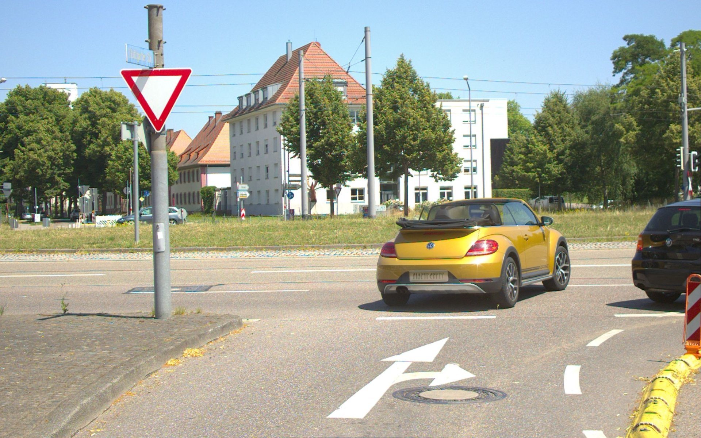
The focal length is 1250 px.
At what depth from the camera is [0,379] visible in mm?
9634

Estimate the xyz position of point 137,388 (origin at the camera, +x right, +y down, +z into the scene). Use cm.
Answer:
(-165, 135, 976)

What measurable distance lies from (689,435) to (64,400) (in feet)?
13.5

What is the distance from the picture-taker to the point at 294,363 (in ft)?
37.4

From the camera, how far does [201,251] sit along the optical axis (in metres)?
29.5

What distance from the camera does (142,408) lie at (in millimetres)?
9073

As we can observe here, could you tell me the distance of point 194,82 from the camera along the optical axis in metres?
14.6

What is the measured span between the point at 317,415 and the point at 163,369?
2.68 m

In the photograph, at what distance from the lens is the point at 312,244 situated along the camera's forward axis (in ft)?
99.9

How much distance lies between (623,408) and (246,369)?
357 centimetres

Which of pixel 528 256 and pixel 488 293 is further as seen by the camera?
pixel 528 256

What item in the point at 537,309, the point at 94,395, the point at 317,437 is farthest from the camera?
the point at 537,309

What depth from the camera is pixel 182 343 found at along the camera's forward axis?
1200cm

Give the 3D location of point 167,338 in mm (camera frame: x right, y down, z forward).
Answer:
(-1783, 1216, 12315)

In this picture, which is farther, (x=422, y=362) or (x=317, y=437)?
(x=422, y=362)

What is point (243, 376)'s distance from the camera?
10.5 metres

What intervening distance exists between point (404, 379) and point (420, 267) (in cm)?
564

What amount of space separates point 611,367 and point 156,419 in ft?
13.9

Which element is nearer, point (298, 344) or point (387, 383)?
point (387, 383)

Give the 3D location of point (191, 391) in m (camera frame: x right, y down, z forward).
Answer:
(-1.23, 1.38, 9.83)

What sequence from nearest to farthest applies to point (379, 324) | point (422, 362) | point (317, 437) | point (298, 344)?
point (317, 437) → point (422, 362) → point (298, 344) → point (379, 324)

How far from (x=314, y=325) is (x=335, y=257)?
509 inches

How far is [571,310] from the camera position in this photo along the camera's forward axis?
15918mm
